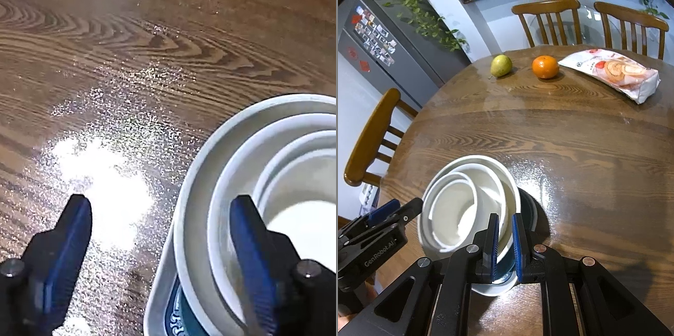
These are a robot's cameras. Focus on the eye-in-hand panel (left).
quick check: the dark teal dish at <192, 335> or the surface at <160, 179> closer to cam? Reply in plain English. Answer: The dark teal dish at <192, 335> is nearer the lens.
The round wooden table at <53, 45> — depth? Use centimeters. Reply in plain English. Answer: It's about 25.4cm away.
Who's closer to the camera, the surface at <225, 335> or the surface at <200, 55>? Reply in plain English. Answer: The surface at <225, 335>.
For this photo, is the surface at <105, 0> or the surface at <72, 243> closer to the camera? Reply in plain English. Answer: The surface at <72, 243>, I think.
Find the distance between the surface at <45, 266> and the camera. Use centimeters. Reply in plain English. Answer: Around 8.4cm.
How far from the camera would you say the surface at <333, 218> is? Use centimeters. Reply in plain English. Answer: 16.1cm.
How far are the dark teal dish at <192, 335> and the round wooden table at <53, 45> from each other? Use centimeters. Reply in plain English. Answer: It comes to 23.6cm.
